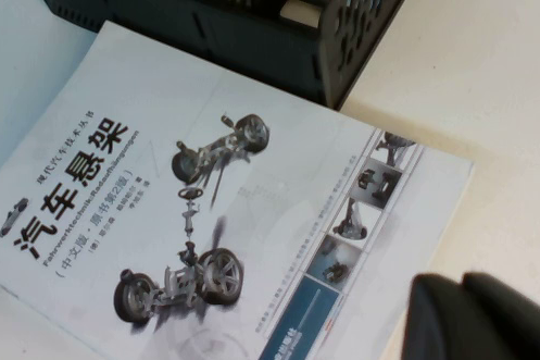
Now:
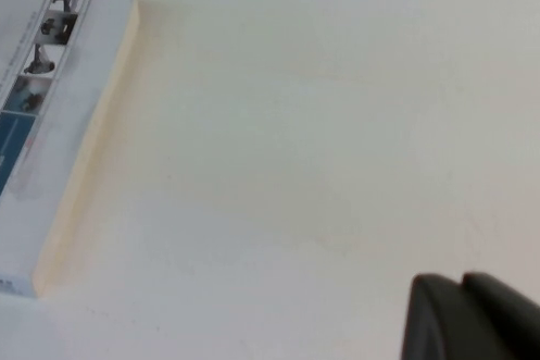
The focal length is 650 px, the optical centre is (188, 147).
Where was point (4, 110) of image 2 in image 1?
[307, 274]
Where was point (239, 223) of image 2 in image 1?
out of view
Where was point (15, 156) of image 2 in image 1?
[313, 337]
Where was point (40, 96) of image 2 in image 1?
[347, 268]
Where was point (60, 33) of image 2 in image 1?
[378, 191]
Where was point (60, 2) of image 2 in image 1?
[384, 151]
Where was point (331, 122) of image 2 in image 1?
out of view
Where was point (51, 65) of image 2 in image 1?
[363, 231]
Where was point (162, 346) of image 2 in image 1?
out of view
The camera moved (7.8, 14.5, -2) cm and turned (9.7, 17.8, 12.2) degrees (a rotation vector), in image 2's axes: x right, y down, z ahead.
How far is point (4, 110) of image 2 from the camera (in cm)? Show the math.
Match in image 1: (307, 274)
Lens distortion: small
Corrected for the turn = (307, 274) rotated by (-9.7, -17.8, -12.2) degrees = (142, 383)
Shift in y = 383 − 110 = 273 px
Pixels from centre = 383 − 147 = 236 px
Depth = (focal length × move down − pixels from centre × move ahead) ÷ shift = (650 × 14.5 − 236 × (-2)) ÷ 273 = (9425 − (-472)) ÷ 273 = 9897 ÷ 273 = 36.3 cm
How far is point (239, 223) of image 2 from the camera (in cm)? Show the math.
Match in image 1: out of view, so can't triangulate
Depth by eye ≈ 34.1 cm
